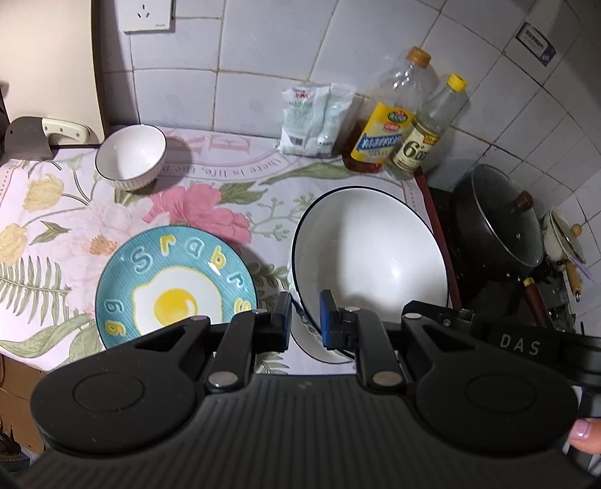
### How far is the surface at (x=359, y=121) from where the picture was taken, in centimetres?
About 48.1 centimetres.

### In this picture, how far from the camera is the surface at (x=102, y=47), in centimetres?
About 28.9 centimetres from the camera.

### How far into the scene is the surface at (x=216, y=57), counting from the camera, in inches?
About 14.2 inches from the camera.

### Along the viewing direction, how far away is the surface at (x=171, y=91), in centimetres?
40.1 centimetres from the camera.

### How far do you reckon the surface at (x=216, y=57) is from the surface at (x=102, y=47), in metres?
Best guess: 0.203 metres.

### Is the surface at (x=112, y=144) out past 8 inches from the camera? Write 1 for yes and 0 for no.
1

